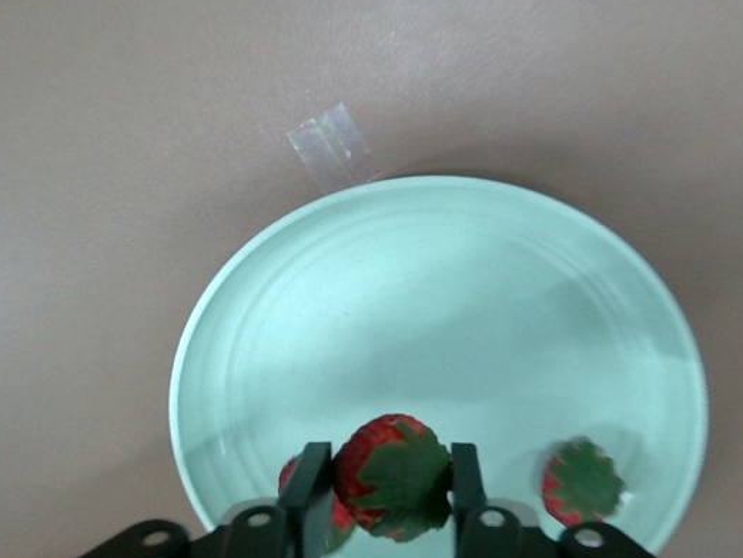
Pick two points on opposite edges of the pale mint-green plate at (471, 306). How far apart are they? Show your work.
True size: about 18.5 cm
Edges: (180, 344), (702, 371)
Size in the image = sqrt((702 - 180)^2 + (371 - 344)^2) = 523 px
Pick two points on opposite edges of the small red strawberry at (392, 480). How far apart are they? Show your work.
True size: about 3.1 cm
Edges: (392, 414), (392, 538)
Size in the image = 538 - 414 = 124 px
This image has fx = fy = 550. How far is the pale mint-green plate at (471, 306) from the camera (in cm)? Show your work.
Depth = focal length * true size / size in the image = 550 * 18.5 / 523 = 19.5 cm
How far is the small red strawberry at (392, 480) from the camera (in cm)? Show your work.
Depth = focal length * true size / size in the image = 550 * 3.1 / 124 = 13.8 cm
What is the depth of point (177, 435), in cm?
20.5
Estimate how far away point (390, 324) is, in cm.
21.5
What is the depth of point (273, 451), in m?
0.227
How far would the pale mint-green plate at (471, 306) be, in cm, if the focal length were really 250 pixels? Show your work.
Depth = focal length * true size / size in the image = 250 * 18.5 / 523 = 8.8 cm
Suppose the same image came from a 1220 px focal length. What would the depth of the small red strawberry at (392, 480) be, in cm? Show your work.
Depth = focal length * true size / size in the image = 1220 * 3.1 / 124 = 30.5 cm
